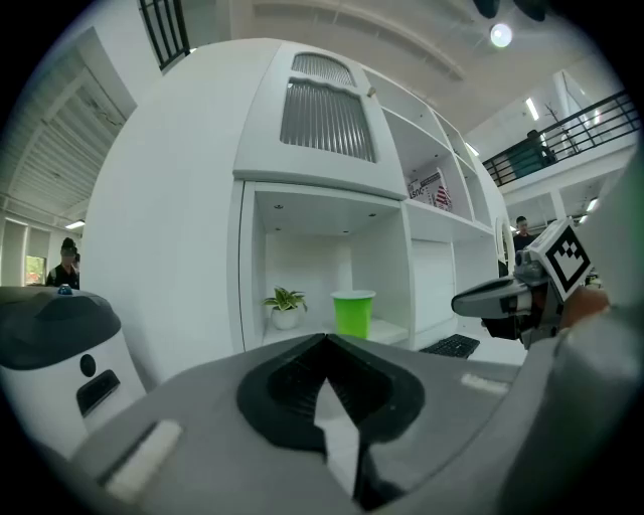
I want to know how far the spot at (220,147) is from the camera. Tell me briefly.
About 46.5 cm from the camera.

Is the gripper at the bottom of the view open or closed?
Unclear from this view

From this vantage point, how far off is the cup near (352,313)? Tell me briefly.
21.2 cm or so.

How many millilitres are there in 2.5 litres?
There are 2,500 millilitres in 2.5 litres.

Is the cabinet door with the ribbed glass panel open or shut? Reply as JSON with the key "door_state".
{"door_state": "shut"}

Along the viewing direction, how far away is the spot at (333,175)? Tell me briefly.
Somewhere near 20.7 cm.

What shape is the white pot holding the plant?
Rounded, like a bowl

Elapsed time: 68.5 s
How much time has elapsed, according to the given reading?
68.5 s

